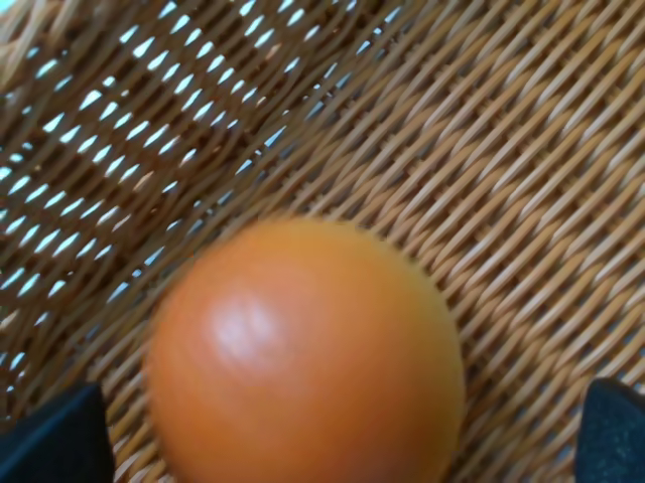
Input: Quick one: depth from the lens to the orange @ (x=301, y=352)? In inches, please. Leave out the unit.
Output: 4.5
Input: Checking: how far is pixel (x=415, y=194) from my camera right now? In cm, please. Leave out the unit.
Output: 16.7
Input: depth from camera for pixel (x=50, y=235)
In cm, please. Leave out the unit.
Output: 15.4
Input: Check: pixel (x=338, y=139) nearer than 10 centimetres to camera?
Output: no
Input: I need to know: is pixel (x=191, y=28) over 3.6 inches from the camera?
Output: yes
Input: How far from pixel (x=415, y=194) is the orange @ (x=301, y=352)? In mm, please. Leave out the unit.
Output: 69
